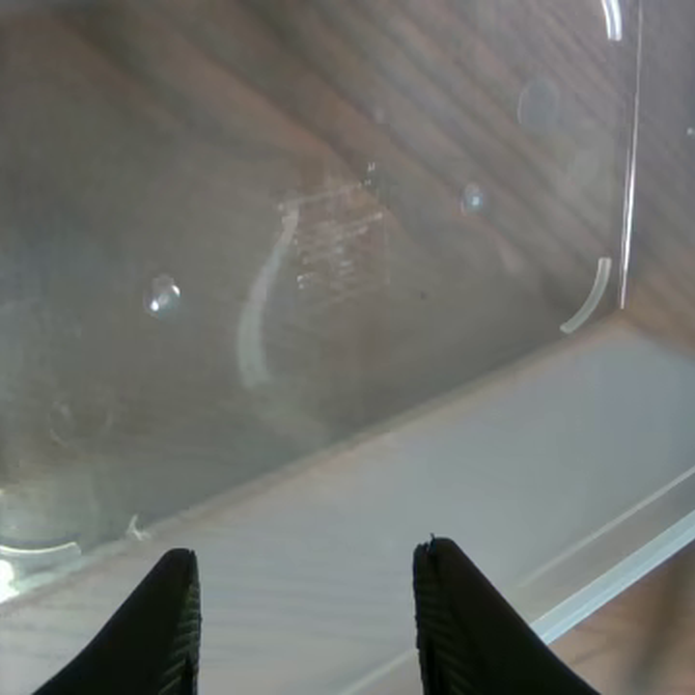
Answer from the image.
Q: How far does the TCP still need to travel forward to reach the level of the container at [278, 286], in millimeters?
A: The container at [278, 286] is 126 millimeters ahead.
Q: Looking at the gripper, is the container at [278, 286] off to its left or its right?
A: The answer is left.
